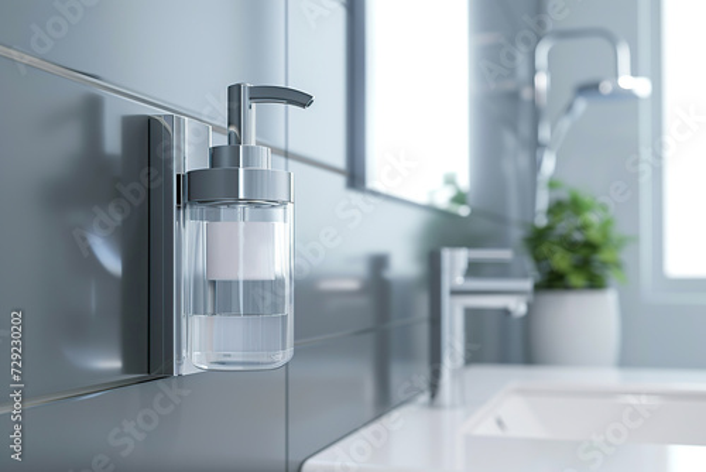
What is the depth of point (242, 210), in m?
0.495
